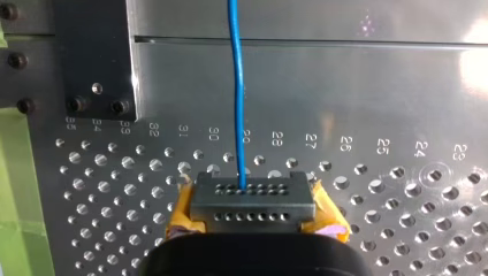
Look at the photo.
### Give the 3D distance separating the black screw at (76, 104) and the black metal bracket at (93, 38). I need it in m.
0.043 m

